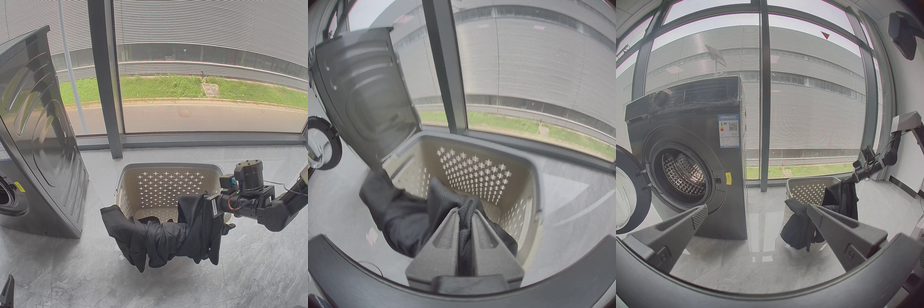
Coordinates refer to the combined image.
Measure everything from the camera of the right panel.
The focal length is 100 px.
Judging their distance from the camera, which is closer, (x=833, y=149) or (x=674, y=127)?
(x=674, y=127)

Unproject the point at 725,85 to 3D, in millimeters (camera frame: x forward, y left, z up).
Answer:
(269, 133, 214)

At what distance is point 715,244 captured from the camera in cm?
45.6

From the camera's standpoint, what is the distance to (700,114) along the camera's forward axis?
277 millimetres

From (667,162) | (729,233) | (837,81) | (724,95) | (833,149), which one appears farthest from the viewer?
(833,149)

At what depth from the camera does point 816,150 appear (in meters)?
1.158

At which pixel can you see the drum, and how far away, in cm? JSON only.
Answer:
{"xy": [682, 172], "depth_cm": 50.3}

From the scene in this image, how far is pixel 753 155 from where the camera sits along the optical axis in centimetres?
102.8

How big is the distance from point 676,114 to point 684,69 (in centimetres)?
95.0

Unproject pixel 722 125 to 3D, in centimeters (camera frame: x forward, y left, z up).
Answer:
(30.6, 15.1, 9.4)

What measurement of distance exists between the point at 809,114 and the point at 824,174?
0.793m

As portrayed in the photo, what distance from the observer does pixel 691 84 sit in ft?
0.801

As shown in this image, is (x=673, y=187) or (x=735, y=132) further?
(x=673, y=187)

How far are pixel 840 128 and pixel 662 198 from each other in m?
1.696

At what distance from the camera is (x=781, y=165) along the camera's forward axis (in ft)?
3.732

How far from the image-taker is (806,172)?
48.56 inches

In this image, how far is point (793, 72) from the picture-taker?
796 millimetres

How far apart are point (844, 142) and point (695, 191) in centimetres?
157.9
